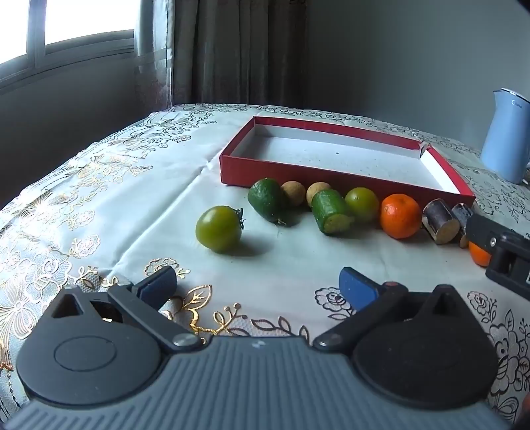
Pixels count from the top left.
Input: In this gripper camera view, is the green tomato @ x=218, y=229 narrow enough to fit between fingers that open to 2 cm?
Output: No.
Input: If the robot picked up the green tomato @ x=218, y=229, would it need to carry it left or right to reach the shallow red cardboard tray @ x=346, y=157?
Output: Right.
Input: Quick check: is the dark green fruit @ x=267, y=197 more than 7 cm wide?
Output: No.
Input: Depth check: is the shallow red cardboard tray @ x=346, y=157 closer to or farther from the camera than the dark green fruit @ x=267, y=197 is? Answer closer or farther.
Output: Farther.
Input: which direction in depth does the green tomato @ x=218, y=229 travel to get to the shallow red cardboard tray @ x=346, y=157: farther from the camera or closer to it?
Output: Farther.
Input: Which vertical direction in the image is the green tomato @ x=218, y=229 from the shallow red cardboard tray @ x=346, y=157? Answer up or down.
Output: Down.
